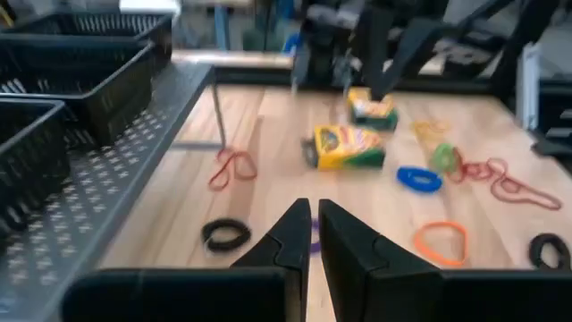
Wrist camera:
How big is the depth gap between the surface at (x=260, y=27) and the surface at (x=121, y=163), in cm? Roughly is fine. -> Approximately 203 cm.
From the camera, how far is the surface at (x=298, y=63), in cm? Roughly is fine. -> That's 62 cm.
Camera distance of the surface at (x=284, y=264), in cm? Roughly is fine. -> Maybe 6 cm.
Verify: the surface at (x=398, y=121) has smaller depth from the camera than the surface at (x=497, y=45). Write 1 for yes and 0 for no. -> 0
